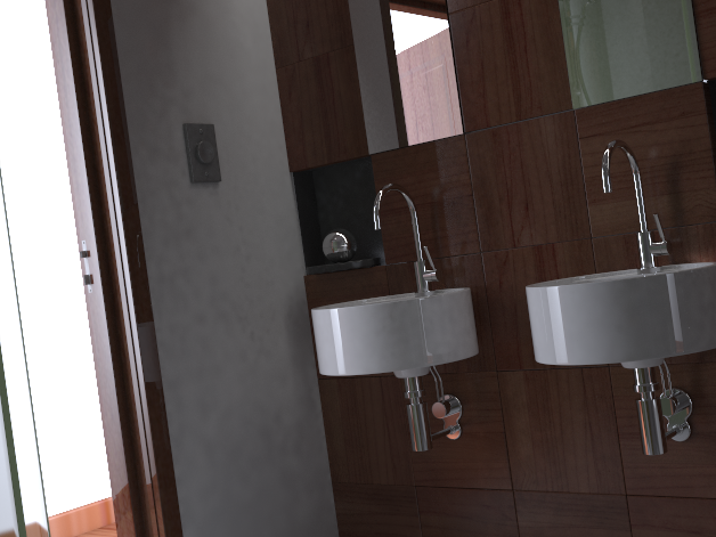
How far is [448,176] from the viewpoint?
273 centimetres

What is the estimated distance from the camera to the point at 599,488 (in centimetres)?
254

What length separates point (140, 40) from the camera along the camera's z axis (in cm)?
266

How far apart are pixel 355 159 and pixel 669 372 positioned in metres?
1.10

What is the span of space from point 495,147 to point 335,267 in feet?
1.88

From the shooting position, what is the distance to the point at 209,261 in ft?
9.11

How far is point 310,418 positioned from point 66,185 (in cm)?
189

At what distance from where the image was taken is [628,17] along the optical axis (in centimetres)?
238

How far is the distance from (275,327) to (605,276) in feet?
3.28

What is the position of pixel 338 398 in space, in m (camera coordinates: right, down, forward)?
(-0.06, 0.39, 3.04)

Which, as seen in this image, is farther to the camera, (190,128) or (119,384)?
(190,128)

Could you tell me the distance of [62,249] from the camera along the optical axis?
4.28 metres

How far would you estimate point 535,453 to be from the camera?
8.67 ft

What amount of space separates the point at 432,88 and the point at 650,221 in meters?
0.70

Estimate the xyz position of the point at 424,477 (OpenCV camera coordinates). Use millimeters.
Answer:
(188, 589, 2862)

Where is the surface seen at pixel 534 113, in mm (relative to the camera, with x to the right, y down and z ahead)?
(443, -390, 2558)

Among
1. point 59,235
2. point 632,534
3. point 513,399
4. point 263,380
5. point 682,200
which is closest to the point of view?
point 682,200

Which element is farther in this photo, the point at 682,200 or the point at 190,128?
the point at 190,128

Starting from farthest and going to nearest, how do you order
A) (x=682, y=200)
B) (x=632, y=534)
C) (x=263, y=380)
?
1. (x=263, y=380)
2. (x=632, y=534)
3. (x=682, y=200)

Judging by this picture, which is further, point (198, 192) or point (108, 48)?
point (198, 192)

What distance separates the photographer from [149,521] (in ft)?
8.48

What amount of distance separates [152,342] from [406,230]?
766 mm

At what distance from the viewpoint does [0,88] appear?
412cm
